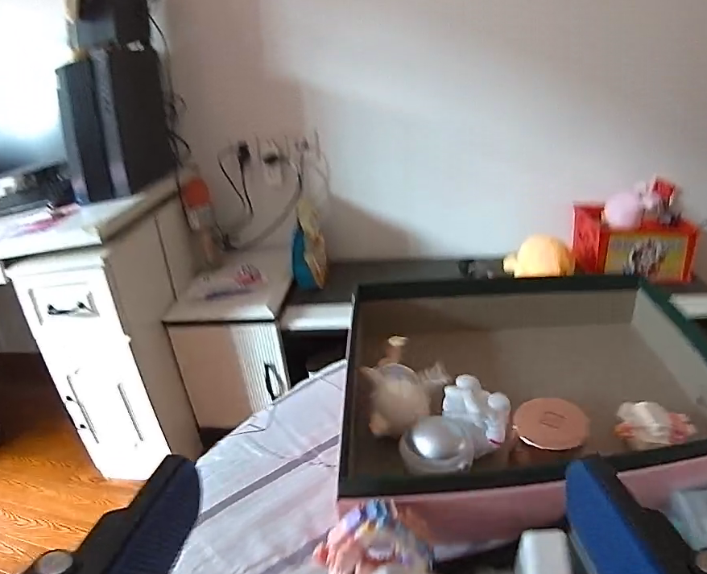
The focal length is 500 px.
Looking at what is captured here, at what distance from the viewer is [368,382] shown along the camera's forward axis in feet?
1.097

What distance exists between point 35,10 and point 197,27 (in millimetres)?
644

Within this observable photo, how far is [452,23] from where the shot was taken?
1.181 metres

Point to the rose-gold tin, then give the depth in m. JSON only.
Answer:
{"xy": [550, 425], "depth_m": 0.261}

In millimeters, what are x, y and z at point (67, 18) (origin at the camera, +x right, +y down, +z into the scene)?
(-714, -676, 950)

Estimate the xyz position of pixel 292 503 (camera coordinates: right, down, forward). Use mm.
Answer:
(-40, 136, 290)

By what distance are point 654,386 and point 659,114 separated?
1226 mm

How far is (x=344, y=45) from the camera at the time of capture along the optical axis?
4.033 feet

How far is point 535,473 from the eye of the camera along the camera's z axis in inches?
9.07

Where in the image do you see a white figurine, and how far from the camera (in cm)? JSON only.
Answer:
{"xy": [476, 405], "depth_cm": 28.4}

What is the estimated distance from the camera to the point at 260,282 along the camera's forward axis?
1.241 m

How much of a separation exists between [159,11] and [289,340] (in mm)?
1023

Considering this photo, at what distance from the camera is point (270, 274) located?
1.279m

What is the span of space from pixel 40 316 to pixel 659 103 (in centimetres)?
174.9

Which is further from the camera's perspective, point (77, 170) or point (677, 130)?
point (677, 130)

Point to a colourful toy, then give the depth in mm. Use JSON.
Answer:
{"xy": [363, 546], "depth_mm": 215}

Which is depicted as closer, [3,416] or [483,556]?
[483,556]

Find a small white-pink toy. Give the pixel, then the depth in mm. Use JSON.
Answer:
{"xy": [653, 423], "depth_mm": 276}

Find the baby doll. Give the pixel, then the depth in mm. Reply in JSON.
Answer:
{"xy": [397, 398], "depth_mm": 321}

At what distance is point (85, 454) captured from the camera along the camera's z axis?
4.372ft

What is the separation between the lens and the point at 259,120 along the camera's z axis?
1.330 metres

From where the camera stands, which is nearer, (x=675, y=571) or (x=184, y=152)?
(x=675, y=571)
